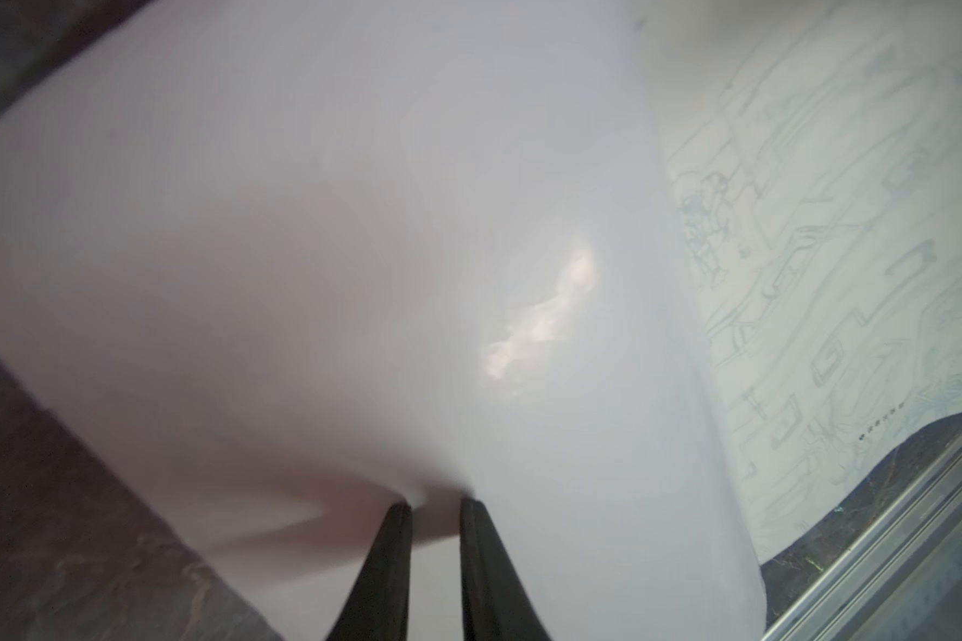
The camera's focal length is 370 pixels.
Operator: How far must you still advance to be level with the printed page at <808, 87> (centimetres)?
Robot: Around 7.6 cm forward.
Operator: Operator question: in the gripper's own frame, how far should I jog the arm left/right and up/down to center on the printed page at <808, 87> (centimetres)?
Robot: The gripper should go 12.2 cm to the right and 9.6 cm up.
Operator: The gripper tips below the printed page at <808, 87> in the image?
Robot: Yes.
